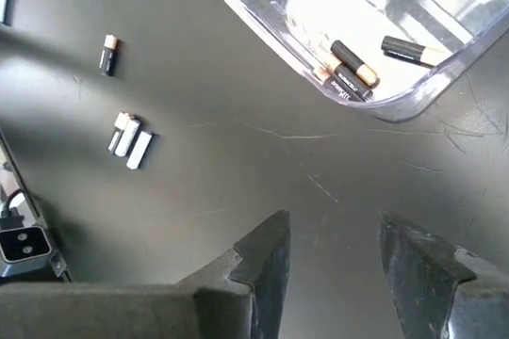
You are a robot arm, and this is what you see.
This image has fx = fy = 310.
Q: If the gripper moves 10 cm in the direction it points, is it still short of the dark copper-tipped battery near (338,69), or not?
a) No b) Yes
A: b)
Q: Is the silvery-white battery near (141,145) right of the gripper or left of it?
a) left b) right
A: a)
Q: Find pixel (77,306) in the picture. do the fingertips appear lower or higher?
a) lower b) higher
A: b)
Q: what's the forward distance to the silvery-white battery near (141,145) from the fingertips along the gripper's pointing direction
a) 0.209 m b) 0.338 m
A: a)
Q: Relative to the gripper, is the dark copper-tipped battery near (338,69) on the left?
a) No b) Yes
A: a)
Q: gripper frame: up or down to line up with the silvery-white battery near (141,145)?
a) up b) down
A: b)
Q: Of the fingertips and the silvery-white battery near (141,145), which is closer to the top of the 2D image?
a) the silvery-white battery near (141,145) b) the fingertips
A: a)
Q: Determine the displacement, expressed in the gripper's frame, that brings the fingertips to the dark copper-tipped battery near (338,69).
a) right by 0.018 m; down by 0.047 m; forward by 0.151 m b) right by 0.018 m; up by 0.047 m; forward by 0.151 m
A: b)
